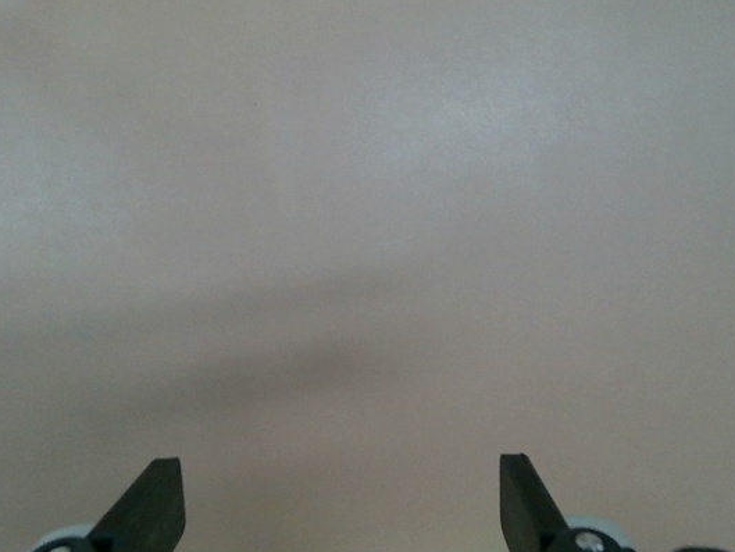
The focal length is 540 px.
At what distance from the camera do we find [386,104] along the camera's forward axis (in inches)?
24.18

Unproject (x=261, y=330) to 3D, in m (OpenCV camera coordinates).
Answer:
(-0.130, 0.066, 0.667)

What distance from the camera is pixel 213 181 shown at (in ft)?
2.101

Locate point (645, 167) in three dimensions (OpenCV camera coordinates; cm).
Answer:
(32.0, -12.5, 60.7)

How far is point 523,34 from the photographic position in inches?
23.32

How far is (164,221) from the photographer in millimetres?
652

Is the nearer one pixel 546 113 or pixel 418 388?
pixel 546 113

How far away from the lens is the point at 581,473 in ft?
2.203

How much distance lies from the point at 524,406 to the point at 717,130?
15.42 inches

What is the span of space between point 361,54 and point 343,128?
0.278 ft

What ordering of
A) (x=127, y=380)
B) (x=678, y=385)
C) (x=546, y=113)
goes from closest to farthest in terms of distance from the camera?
(x=546, y=113)
(x=678, y=385)
(x=127, y=380)

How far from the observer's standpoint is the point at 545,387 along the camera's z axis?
0.657m

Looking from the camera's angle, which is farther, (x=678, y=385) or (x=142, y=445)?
(x=142, y=445)

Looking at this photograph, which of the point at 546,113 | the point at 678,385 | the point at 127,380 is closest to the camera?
the point at 546,113

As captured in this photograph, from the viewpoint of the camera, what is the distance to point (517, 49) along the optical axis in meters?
0.596

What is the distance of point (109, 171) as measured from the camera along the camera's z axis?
0.646 m

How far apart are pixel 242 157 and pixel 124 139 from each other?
0.144 m

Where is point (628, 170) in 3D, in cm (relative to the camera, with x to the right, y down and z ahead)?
(30.2, -12.2, 60.9)

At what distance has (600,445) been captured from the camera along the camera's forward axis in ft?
2.179

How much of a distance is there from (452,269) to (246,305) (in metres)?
0.254

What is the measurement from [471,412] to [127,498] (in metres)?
0.574

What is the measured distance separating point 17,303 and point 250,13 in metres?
0.460
